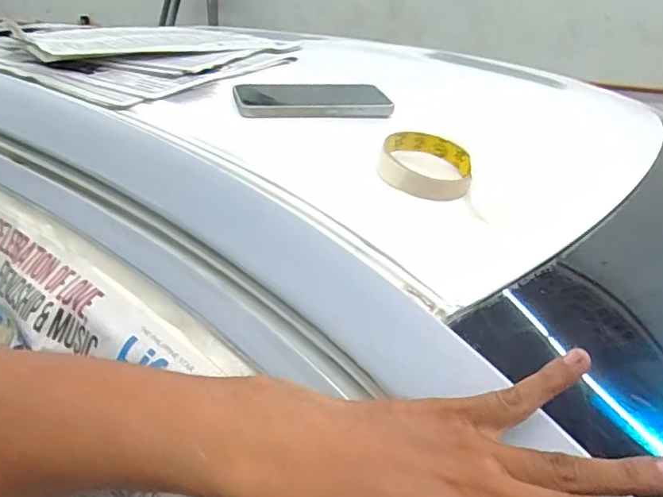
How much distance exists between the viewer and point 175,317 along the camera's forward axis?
35.7cm

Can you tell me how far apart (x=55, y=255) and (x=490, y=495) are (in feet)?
1.188

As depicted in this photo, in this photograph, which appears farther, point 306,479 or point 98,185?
point 98,185

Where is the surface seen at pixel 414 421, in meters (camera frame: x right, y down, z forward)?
(0.040, 0.084, 0.254)

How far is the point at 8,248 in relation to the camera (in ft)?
1.444

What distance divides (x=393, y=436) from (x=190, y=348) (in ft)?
0.535

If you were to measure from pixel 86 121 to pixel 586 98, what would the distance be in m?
0.872

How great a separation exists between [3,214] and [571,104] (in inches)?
36.91

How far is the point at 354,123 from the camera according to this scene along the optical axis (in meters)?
0.559

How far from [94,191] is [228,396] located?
0.287 m

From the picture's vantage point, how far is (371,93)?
0.582 meters

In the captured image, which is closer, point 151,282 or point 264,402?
point 264,402

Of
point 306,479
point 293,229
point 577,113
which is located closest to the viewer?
point 306,479

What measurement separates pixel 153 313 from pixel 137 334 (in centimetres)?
1.8

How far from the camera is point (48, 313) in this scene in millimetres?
386

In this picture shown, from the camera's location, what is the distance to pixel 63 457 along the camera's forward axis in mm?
245

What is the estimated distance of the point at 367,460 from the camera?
231 millimetres

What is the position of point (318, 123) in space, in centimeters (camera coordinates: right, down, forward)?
(-1.4, -13.0, 54.6)

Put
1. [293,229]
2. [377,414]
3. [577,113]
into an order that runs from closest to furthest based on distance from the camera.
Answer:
[377,414] → [293,229] → [577,113]

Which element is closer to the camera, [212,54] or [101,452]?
[101,452]

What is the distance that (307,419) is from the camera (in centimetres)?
23.9

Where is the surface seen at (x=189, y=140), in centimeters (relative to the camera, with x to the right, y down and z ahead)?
(-12.8, -9.7, 46.8)

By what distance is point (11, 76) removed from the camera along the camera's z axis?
0.601 metres
